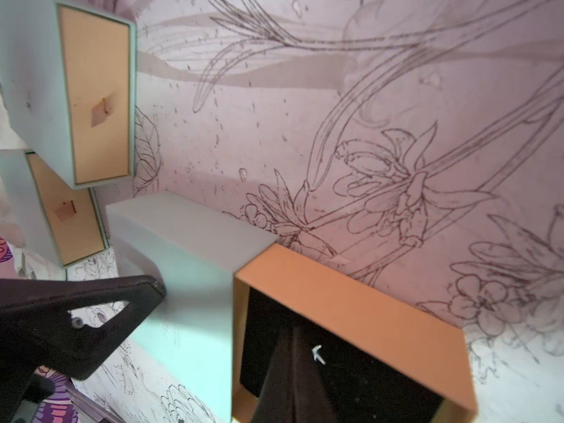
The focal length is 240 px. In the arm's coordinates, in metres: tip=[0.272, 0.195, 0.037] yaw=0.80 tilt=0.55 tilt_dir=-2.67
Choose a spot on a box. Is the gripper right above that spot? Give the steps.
Box: at (63, 51)
Where the gripper would land: (322, 300)
Offset right in the picture ≈ -0.121 m
Offset up in the picture ≈ 0.108 m
Picture right, in the arm's axes = (cos(yaw), sin(yaw)) = (cos(0.80), sin(0.80)) = (0.697, 0.717)
Picture up, in the arm's axes = (-sin(yaw), cos(yaw)) = (-0.717, 0.697)
Move = offset right × picture right + offset up × picture up = -0.121 × (0.697, 0.717) + 0.108 × (-0.717, 0.697) = (-0.162, -0.011) m
Goal = tip + move = (0.272, 0.195) + (-0.162, -0.011) = (0.110, 0.184) m
Distance to move = √((-0.162)² + (-0.011)²) = 0.162 m
Lined up (within 0.02 m)? 0.162 ≥ 0.02, so no
